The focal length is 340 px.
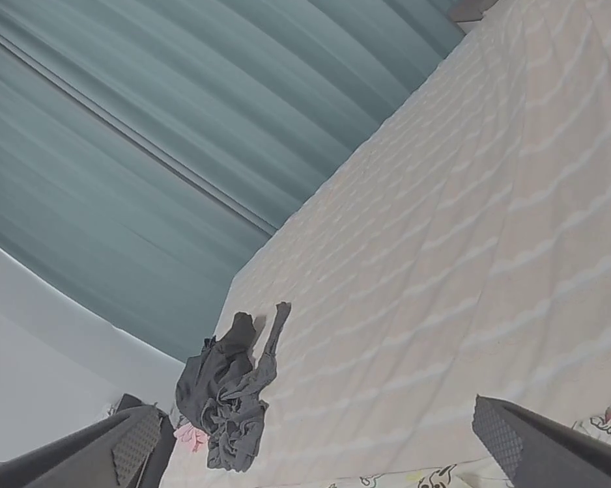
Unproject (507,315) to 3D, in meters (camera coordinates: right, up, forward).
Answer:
(0.244, -0.087, 0.366)

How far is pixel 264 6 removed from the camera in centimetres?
125.6

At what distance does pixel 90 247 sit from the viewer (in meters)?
2.06

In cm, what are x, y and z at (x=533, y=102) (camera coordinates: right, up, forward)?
(38.9, 24.2, 48.3)

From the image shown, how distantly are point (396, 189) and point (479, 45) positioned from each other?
1.685 feet

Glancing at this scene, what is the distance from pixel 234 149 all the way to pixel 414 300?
4.471 feet

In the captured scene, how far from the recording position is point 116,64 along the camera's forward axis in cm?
140.9

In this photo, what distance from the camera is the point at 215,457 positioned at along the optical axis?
68.0 centimetres

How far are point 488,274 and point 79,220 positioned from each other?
228.7 cm

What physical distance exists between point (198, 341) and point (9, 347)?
143.9cm

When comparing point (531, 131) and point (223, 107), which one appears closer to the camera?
point (531, 131)

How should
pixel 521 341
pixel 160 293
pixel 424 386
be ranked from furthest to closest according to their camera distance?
1. pixel 160 293
2. pixel 424 386
3. pixel 521 341

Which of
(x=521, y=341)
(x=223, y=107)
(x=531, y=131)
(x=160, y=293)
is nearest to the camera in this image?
(x=521, y=341)

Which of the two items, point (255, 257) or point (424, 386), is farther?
point (255, 257)

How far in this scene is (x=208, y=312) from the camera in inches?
92.09

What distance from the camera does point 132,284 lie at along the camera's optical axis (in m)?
2.22

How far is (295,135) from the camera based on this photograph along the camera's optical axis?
1.59m

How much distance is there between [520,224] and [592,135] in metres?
0.17

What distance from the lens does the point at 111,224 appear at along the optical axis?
194.2cm

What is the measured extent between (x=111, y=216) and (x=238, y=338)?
4.697ft

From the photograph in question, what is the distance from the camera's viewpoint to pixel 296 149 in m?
1.63

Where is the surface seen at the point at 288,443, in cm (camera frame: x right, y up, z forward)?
(-3.2, -37.5, 58.0)

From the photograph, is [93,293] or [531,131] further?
[93,293]
